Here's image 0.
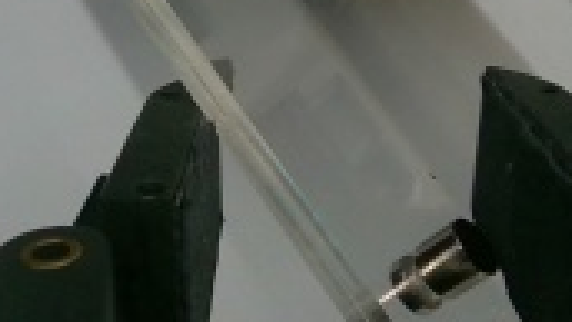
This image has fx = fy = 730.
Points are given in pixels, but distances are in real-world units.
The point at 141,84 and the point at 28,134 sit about 3.3 centimetres from each other.
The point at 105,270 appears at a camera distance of 6.8 centimetres.
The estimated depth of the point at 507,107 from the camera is 9.1 centimetres.
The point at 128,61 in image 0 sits 19.9 centimetres from the camera.
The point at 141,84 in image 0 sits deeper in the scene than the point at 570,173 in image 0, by 12.0 centimetres.
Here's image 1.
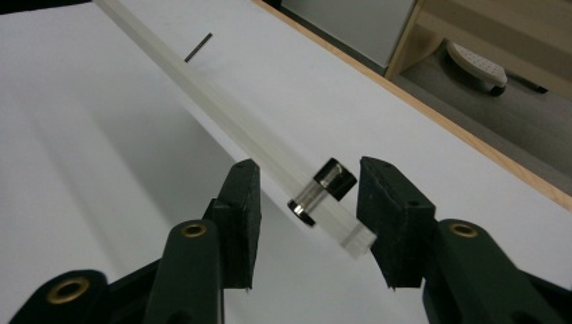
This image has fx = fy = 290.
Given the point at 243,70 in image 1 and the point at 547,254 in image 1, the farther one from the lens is the point at 243,70 in image 1.
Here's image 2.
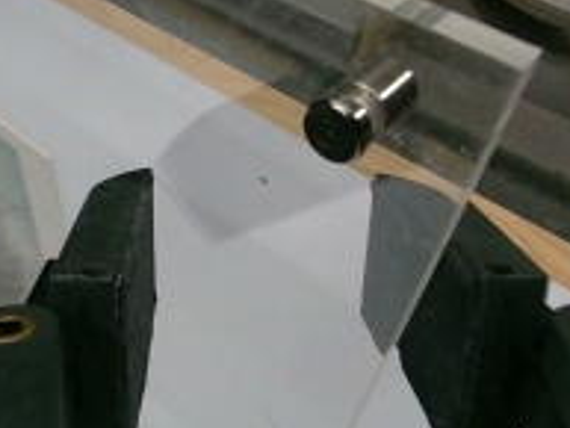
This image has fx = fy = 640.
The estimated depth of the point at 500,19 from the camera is 176.0 centimetres.
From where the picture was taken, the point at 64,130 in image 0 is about 18.3 centimetres away.
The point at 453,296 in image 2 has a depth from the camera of 8.2 centimetres.
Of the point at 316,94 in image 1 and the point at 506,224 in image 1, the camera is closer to the point at 506,224 in image 1.
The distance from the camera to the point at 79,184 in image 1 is 27.3 centimetres.
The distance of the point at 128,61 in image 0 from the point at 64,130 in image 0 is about 2.8 centimetres.
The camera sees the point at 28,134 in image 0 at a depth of 18.0 centimetres.
